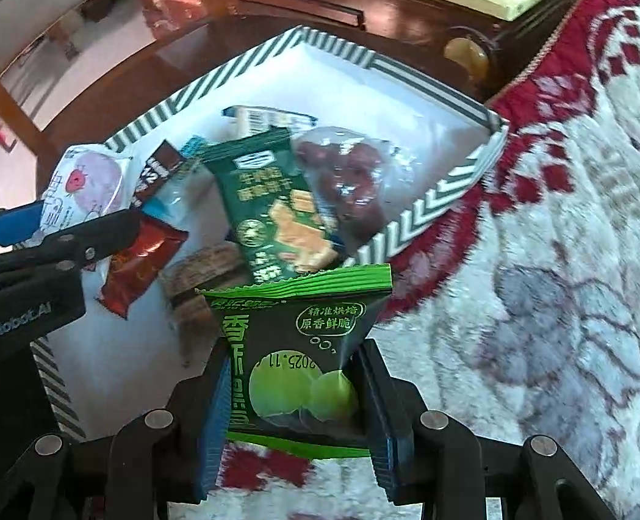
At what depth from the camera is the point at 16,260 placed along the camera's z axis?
9.9 centimetres

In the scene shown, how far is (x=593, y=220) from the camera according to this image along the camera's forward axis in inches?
8.68

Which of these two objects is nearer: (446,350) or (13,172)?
(446,350)

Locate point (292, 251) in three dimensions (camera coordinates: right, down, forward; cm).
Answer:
(-1.4, -0.4, 18.8)

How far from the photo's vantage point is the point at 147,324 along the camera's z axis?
213 millimetres

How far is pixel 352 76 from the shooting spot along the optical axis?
0.300m

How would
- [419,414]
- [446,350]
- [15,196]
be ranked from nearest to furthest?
[419,414]
[446,350]
[15,196]

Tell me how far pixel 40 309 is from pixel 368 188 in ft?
0.533

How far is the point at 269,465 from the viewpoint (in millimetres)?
182

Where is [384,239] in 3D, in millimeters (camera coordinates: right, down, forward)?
(32, -10, 187)

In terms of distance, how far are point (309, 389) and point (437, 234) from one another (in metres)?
0.167

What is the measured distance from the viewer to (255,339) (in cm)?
10.4

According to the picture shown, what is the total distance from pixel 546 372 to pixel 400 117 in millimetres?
208

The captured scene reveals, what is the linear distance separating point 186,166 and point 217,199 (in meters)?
0.033

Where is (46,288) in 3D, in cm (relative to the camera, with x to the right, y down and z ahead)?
(-8.4, 0.9, 9.3)

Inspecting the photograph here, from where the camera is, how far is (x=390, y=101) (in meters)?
0.283

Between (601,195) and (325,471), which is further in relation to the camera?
(601,195)

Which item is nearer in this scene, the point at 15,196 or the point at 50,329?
the point at 50,329

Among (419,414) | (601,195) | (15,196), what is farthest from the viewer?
(15,196)

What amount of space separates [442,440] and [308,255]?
0.432 ft

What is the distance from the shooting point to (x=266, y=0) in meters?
0.697

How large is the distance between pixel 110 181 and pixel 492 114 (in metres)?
0.232

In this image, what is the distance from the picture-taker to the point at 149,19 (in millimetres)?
1184
